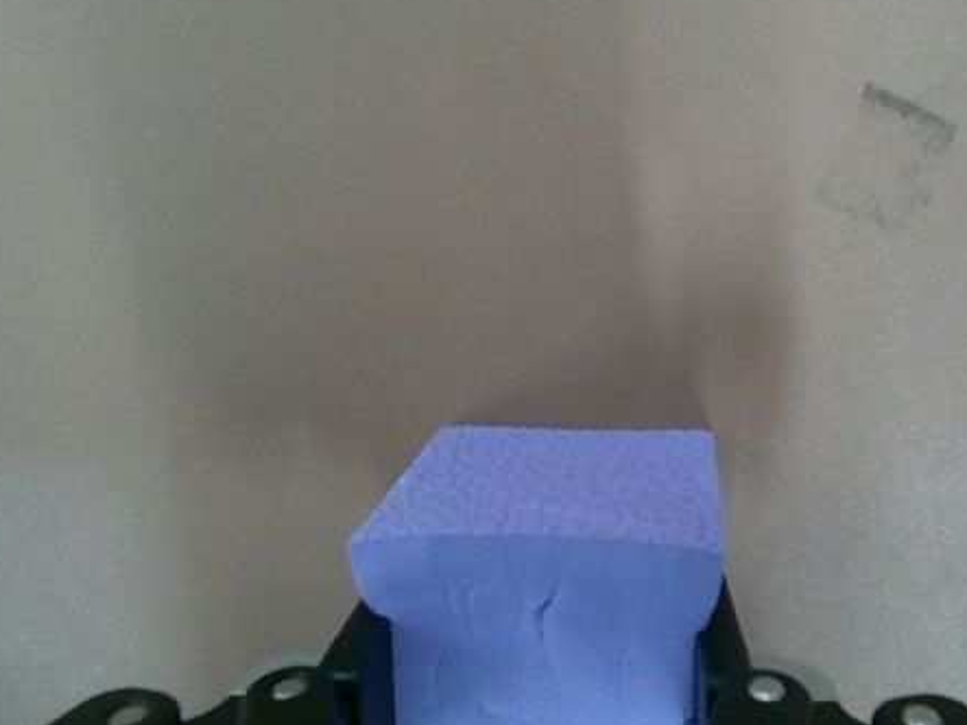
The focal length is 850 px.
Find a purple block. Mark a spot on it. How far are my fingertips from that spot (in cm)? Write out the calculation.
Where the fingertips would meet: pixel (549, 646), depth ~ 16.4 cm
Purple block: pixel (540, 566), depth ~ 13.4 cm
Ahead = object depth - fingertip depth = 13.4 - 16.4 = -3.0 cm
Right of the fingertips ~ 0.0 cm
Down from the fingertips ~ -2.4 cm
Distance = sqrt(ahead**2 + right**2 + down**2) = sqrt((-3.0)**2 + 0.0**2 + (-2.4)**2) = 3.8 cm
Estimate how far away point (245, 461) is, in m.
0.200
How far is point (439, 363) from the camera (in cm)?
19.0
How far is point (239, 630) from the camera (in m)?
0.208
